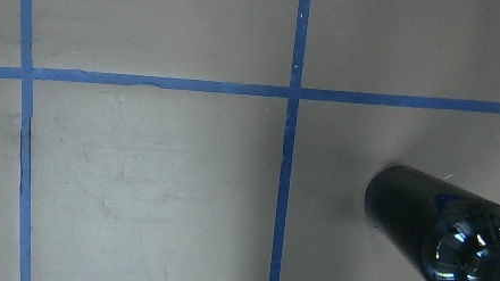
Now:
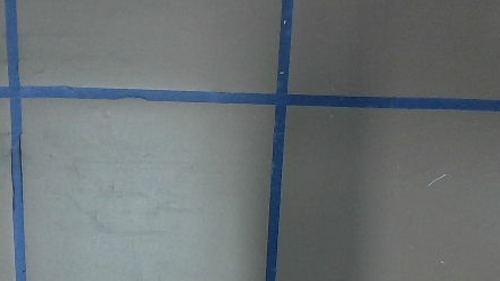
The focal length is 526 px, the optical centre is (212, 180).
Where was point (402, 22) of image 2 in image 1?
[418, 21]
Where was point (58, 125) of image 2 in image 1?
[69, 109]
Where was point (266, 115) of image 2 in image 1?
[278, 108]
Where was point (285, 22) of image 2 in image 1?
[302, 15]
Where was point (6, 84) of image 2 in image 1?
[18, 65]
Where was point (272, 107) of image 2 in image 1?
[284, 100]
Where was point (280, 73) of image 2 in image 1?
[294, 66]
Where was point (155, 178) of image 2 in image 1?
[164, 165]
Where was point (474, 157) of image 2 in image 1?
[481, 158]
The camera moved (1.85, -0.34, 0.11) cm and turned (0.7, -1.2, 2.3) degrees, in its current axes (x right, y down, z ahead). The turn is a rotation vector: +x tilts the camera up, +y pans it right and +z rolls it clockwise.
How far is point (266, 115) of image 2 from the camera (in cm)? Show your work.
Match in image 1: (278, 108)
Lens distortion: small
With the camera's turn undone = (278, 108) rotated by (-0.7, 1.2, -2.3) degrees = (286, 112)
Disparity in x = 286 - 266 = 20 px
Pixels from centre = 286 - 212 = 74 px
Depth = (focal length * move right - pixels from centre * move ahead) / disparity = (526 * 1.85 - 74 * 0.11) / 20 = (973.1 - 8.14) / 20 = 964.96 / 20 = 48.2 cm
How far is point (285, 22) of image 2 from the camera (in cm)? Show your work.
Match in image 1: (302, 15)
Lens distortion: small
With the camera's turn undone = (302, 15) rotated by (-0.7, 1.2, -2.3) degrees = (306, 18)
Disparity in x = 306 - 285 = 21 px
Pixels from centre = 306 - 212 = 94 px
Depth = (focal length * move right - pixels from centre * move ahead) / disparity = (526 * 1.85 - 94 * 0.11) / 21 = (973.1 - 10.34) / 21 = 962.76 / 21 = 45.8 cm
